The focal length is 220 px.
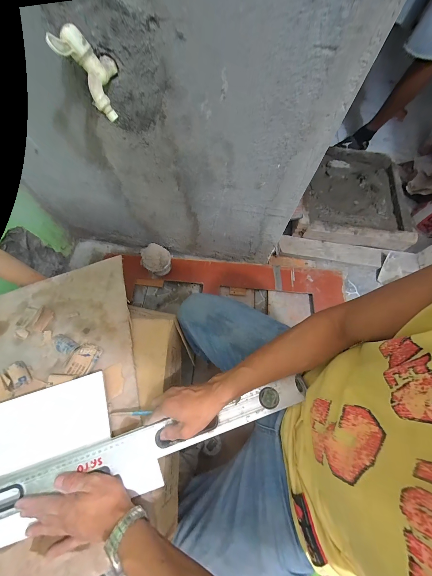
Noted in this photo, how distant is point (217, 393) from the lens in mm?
355

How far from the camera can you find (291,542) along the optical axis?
1.149 feet

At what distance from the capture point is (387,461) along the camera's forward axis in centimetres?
20.6

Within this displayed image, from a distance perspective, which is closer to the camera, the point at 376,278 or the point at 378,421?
the point at 378,421

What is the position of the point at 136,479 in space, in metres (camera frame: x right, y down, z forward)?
(-0.136, 0.329, 0.370)

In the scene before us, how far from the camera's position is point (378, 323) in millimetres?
283

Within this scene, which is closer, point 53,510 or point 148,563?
point 148,563

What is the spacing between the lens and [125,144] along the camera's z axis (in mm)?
464

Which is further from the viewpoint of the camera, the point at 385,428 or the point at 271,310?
the point at 271,310

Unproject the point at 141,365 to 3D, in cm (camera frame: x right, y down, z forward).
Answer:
(-16.0, 16.6, 46.6)

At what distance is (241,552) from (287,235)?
857 millimetres

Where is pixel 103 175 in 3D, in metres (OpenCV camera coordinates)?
(-0.285, -0.285, 0.547)

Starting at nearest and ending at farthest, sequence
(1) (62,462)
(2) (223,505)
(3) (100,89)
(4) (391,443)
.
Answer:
(4) (391,443) → (3) (100,89) → (1) (62,462) → (2) (223,505)

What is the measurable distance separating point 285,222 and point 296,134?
246 millimetres

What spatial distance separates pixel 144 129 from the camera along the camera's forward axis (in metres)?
0.43

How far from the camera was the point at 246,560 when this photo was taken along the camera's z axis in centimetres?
37.1

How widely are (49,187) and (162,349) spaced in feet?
1.85

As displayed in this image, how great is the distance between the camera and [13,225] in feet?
1.99

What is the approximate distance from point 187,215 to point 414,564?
0.67m

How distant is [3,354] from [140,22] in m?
0.65

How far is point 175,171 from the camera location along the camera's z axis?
0.50m

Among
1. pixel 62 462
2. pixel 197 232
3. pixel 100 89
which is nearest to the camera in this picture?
pixel 100 89

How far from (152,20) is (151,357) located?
0.55m
